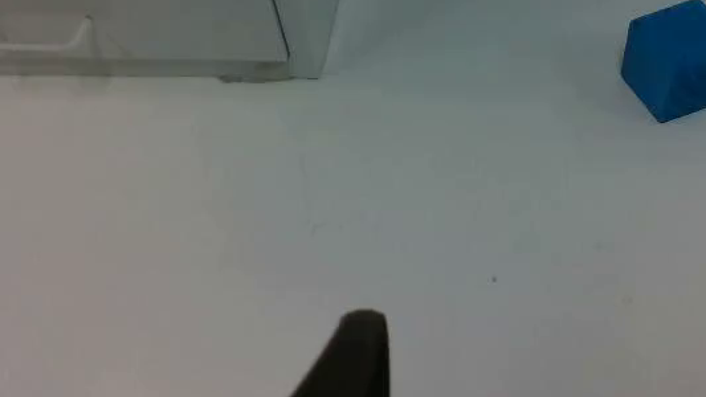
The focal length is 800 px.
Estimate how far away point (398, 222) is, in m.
0.481
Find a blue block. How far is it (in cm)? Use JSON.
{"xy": [682, 61], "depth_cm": 48.1}
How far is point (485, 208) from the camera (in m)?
0.483
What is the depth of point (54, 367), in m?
0.438
